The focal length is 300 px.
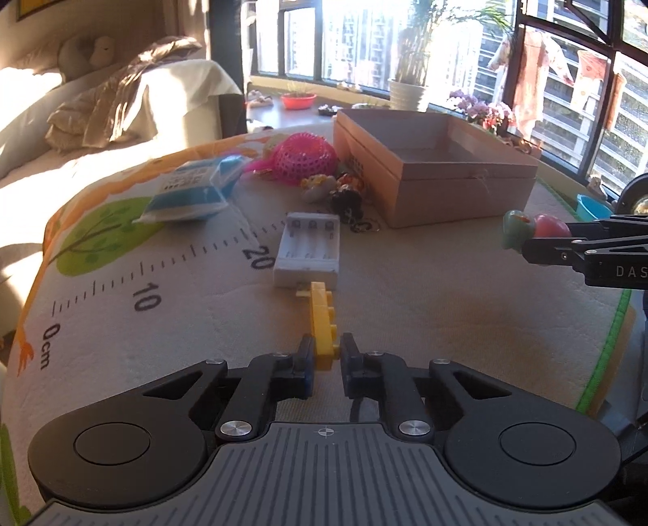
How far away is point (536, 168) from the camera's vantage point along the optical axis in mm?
282

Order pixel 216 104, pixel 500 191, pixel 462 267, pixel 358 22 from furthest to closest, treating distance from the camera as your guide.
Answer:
pixel 358 22 > pixel 216 104 > pixel 500 191 > pixel 462 267

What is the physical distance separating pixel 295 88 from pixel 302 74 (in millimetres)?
269

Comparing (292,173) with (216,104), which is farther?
(216,104)

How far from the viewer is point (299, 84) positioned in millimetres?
2845

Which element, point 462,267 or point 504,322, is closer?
point 504,322

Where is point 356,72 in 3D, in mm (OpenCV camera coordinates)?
(316, -1965, 2577)

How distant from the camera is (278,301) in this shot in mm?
216

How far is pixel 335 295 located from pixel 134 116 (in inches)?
33.75

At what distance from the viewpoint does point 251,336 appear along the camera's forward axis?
193 millimetres

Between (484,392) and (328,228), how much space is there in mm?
202

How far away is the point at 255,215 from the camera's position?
0.299 meters

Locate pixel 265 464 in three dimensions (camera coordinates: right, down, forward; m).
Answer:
(-0.011, 0.038, 0.048)

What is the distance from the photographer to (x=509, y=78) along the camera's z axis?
1.467 m

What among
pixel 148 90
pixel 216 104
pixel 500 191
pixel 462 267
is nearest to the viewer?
pixel 462 267

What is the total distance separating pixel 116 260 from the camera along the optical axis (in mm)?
241

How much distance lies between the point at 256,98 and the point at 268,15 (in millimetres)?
1331

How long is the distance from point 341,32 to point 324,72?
51.7cm

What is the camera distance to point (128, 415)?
56 millimetres

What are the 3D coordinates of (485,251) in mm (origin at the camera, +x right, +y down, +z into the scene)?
(156, -16, 266)

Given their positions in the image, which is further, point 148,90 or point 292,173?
point 148,90

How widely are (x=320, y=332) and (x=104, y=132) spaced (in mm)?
943

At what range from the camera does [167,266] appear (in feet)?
0.781
